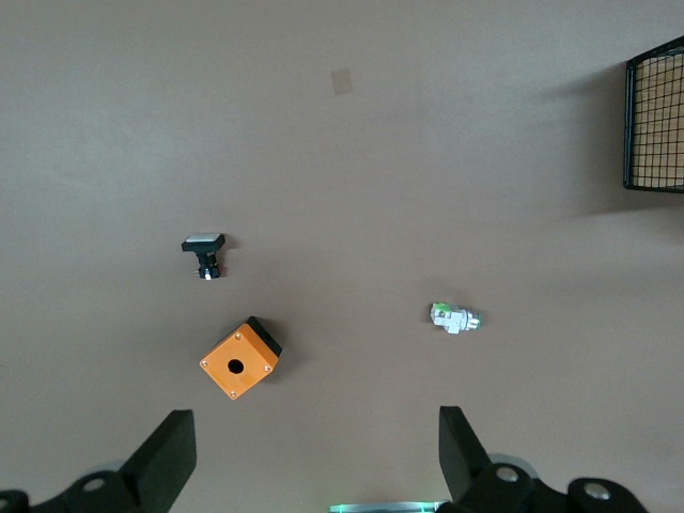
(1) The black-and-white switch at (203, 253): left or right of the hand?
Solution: I'm going with left.
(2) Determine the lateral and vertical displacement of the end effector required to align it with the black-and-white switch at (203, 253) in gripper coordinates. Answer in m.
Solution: Aligning the claw with the black-and-white switch at (203, 253) in the gripper's own frame takes 0.183 metres to the left and 0.037 metres up.
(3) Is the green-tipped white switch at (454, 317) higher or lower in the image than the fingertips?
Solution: The green-tipped white switch at (454, 317) is higher in the image.
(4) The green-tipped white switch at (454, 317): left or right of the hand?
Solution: I'm going with right.
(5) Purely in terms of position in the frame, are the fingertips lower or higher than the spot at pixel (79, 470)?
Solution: The fingertips are higher in the frame.
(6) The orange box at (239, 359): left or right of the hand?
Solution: I'm going with left.
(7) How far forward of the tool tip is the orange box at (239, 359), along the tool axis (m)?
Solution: Approximately 0.377 metres.
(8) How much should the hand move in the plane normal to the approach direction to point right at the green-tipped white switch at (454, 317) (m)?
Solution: Move 0.155 metres to the right and 0.047 metres down.
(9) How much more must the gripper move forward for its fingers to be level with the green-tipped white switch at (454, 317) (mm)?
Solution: Roughly 384 millimetres ahead of the tips.
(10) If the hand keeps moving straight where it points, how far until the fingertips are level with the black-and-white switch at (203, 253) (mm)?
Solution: Estimated 401 millimetres.
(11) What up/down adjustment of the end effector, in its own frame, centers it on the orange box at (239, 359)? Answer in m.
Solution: The TCP, moving up or down in the gripper's own frame to center on the orange box at (239, 359), needs to go 0.102 metres down.
